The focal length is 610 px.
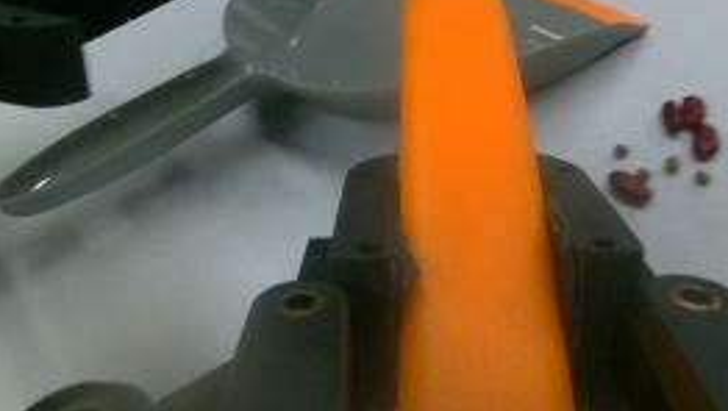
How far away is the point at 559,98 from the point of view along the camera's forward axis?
23.6 centimetres

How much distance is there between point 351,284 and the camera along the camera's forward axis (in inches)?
2.95

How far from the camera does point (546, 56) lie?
0.226 m

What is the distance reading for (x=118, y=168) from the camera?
23.1 cm

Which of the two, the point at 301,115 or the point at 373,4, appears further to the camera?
the point at 373,4

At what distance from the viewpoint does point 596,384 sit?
7.7 centimetres

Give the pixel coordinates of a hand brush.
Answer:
[462,115]

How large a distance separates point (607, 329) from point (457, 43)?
45 millimetres

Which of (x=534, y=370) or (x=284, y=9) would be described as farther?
(x=284, y=9)

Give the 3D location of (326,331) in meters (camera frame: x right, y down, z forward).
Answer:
(-0.004, 0.013, 0.065)

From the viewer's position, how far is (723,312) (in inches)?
2.50

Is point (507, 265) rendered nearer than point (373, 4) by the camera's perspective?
Yes

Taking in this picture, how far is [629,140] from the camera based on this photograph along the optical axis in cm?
21.3

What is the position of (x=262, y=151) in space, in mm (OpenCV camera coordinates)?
(-43, -24, 263)

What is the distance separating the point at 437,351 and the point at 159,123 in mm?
189

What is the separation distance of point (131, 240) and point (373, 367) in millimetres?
194

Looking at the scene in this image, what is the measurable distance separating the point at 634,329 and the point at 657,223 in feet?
0.435

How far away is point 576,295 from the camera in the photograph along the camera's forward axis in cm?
7.4
